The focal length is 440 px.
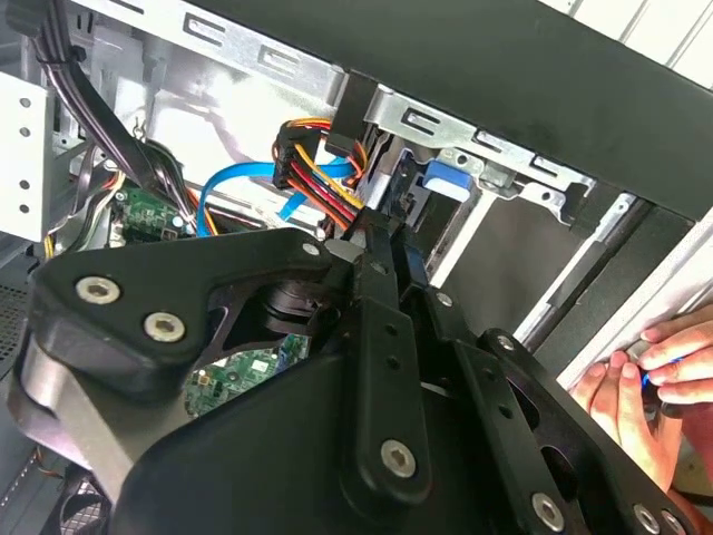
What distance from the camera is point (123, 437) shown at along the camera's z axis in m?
0.064

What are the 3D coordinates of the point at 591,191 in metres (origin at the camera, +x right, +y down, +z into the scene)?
(0.082, -0.025, 0.153)

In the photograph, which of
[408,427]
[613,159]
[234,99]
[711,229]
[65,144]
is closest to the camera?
[408,427]

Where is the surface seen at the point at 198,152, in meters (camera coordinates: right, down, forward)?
(-0.112, -0.081, 0.317)

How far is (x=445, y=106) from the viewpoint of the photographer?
0.434ft

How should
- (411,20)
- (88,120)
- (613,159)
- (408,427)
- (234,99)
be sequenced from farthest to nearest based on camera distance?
(234,99) → (88,120) → (613,159) → (411,20) → (408,427)

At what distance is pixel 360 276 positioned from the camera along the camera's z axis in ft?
0.381

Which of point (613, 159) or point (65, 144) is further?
point (65, 144)

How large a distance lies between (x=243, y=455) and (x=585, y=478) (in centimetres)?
7.2

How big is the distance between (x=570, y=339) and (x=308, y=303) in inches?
4.78

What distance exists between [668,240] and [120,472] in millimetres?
177

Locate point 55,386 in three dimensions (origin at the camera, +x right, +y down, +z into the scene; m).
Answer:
(-0.048, 0.020, 0.070)

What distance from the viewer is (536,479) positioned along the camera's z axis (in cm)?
7.2

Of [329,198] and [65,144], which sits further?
[65,144]

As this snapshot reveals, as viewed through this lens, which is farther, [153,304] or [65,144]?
[65,144]

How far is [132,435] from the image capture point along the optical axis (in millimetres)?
65

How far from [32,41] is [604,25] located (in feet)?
1.017

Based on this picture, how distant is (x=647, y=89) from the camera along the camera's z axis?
0.130 m

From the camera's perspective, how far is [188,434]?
6.2 cm

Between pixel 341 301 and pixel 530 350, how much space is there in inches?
4.22

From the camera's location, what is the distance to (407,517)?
0.210 feet

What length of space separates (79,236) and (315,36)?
28.7 centimetres

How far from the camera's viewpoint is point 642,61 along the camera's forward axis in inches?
4.96
